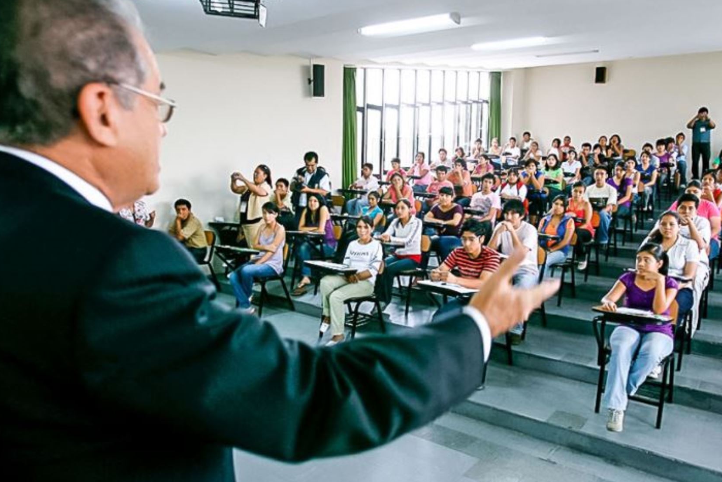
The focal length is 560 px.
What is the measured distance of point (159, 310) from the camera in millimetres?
528

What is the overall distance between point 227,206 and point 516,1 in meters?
4.65

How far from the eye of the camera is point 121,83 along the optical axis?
60cm

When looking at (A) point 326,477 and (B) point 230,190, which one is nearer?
(A) point 326,477

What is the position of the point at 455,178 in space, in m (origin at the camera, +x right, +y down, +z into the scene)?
(1.45, -0.95, 8.55)

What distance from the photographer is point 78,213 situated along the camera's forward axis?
55 cm

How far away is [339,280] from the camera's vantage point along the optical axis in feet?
17.3

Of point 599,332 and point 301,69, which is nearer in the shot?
point 599,332

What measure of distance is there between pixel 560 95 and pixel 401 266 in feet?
32.8

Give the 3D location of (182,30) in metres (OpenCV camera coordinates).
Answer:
(-1.72, -2.02, 5.37)

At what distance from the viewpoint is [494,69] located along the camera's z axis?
534 inches

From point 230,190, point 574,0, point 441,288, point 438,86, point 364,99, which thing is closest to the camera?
point 441,288

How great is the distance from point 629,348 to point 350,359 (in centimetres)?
356

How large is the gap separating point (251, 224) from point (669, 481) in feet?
16.9

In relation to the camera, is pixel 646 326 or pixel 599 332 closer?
pixel 646 326

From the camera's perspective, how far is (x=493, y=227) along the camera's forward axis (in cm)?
670

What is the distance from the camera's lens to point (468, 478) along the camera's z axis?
10.7 ft

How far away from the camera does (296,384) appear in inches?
21.7

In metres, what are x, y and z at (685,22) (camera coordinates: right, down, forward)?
(3.78, -2.56, 6.51)

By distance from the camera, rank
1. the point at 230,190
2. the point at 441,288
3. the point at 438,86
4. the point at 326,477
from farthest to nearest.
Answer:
1. the point at 438,86
2. the point at 230,190
3. the point at 441,288
4. the point at 326,477

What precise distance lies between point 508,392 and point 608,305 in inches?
38.2

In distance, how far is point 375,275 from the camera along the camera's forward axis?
17.3 ft

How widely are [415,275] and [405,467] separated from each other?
2427 mm
